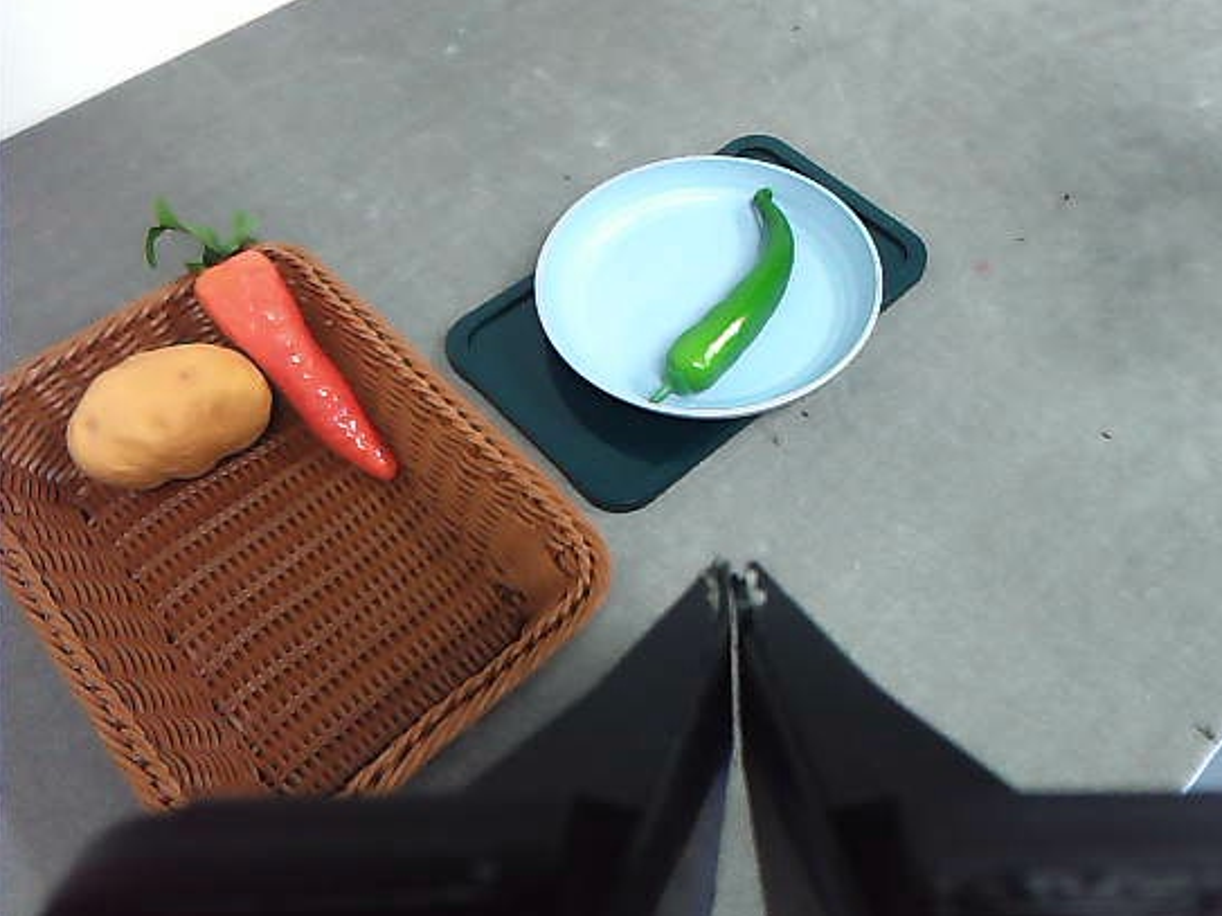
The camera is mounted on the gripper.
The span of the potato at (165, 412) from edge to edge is 2.4 inches.
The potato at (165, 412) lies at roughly 19.0 inches from the camera.
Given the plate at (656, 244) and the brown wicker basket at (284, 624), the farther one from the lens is the plate.
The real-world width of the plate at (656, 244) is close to 8.0 inches.
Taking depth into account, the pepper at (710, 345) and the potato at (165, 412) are 10.6 inches apart.
